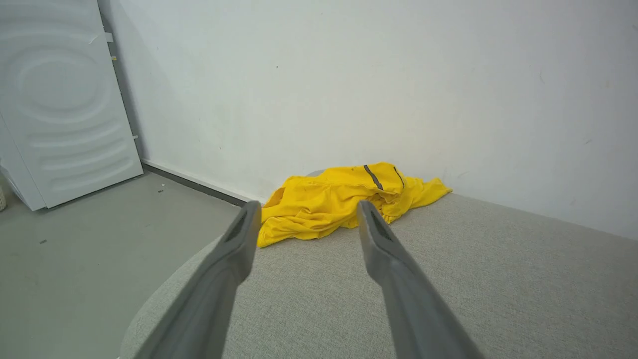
**Question:** The surface at column 157, row 198 or the surface at column 278, row 111: which one is farther away from the camera?
**Answer:** the surface at column 157, row 198

**Question:** What is the depth value of the white panelled door at column 60, row 99? I need it in mm.
**Answer:** approx. 927 mm

**Question:** The surface at column 371, row 140 is how far from the camera? I need it in mm.
**Answer:** approx. 687 mm

**Question:** Determine whether the surface at column 575, row 69 is positioned at a distance of less than 200 mm from the camera.
**Answer:** no

**Question:** Need depth of the surface at column 227, row 138 from the camera. I need it in mm.
**Answer:** approx. 971 mm

**Question:** From the viewpoint of this shot, is the surface at column 438, row 215 under 500 mm away?
**Answer:** yes

**Question:** Give me the range from the camera to the surface at column 490, row 275. I need it in mm.
**Answer:** approx. 280 mm

